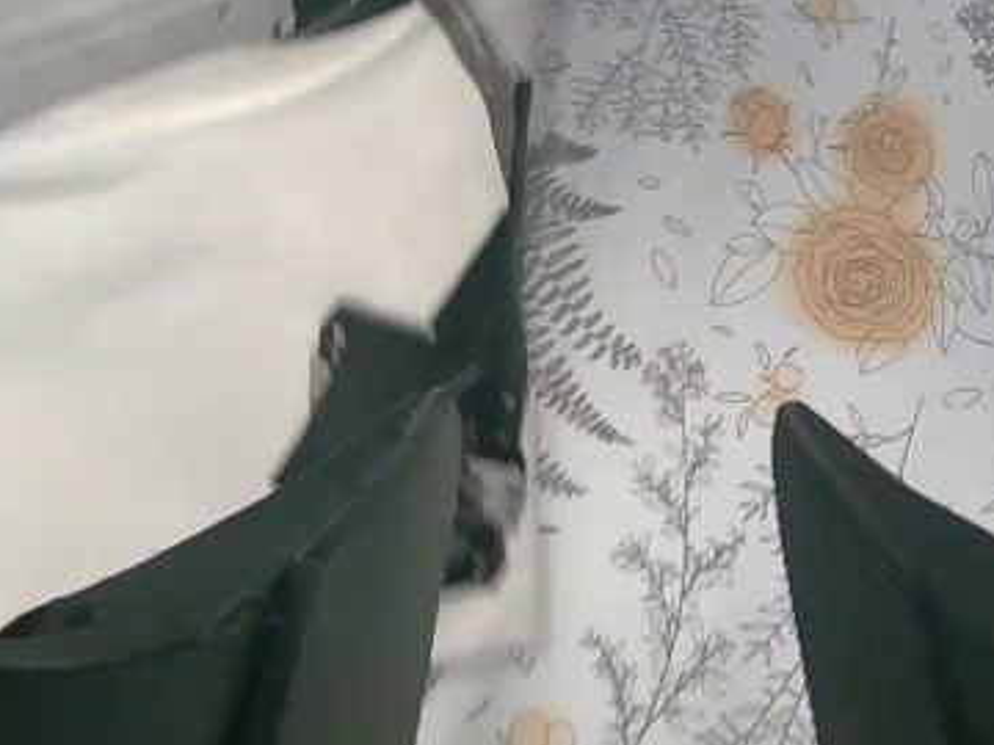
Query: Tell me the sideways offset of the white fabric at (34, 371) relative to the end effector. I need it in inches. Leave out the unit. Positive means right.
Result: -5.6
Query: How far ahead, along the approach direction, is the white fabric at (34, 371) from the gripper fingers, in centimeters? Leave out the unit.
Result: 7.2
